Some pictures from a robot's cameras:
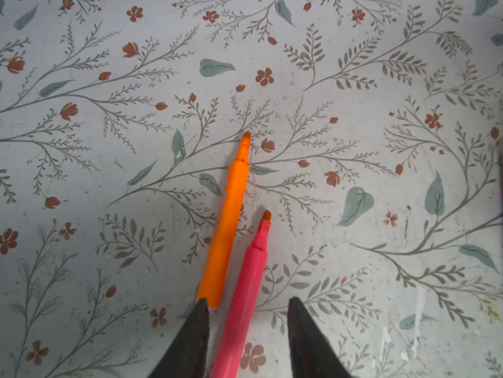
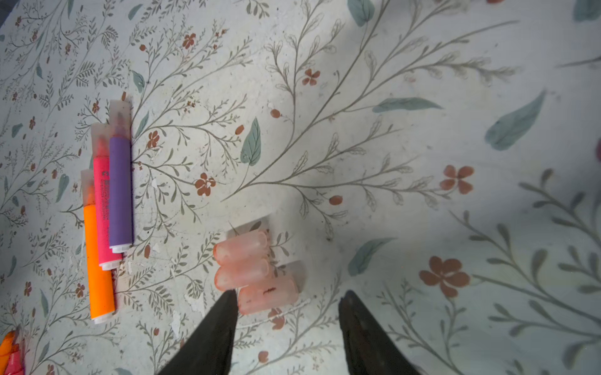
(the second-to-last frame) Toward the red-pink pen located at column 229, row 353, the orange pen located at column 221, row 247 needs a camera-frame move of 0.01 m to the right, 0.06 m down and 0.01 m back.
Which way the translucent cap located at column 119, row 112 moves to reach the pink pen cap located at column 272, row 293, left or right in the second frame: right.
